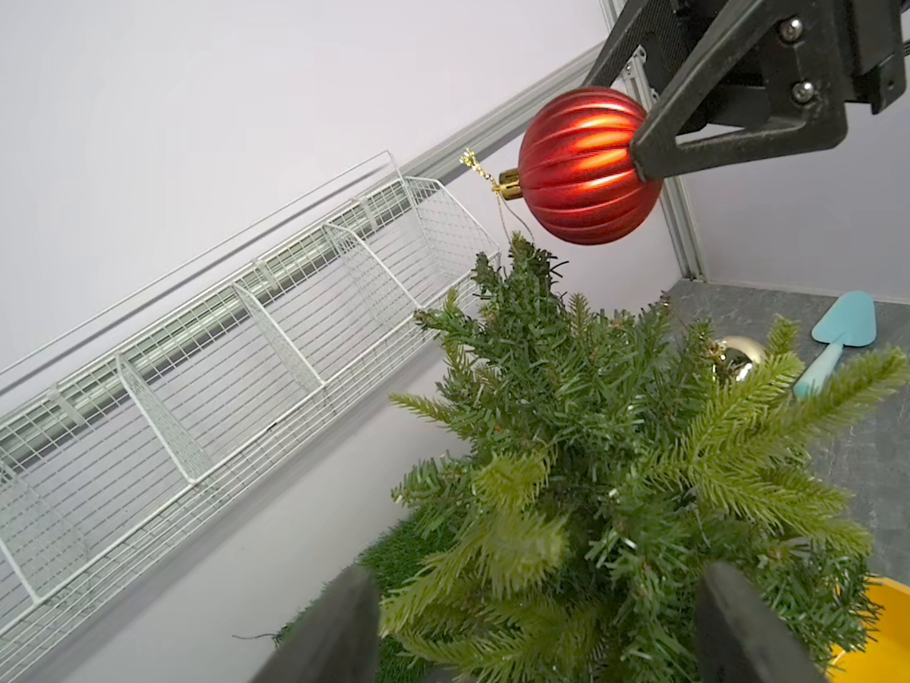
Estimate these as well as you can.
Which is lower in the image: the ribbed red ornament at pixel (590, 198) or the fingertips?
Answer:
In the image, the fingertips appear lower than the ribbed red ornament at pixel (590, 198).
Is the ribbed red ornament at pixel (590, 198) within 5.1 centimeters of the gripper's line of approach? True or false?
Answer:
true
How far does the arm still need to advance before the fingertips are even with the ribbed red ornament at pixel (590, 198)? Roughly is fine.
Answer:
Something like 11 centimeters.
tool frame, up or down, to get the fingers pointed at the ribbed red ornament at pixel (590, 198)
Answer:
You'd move up.
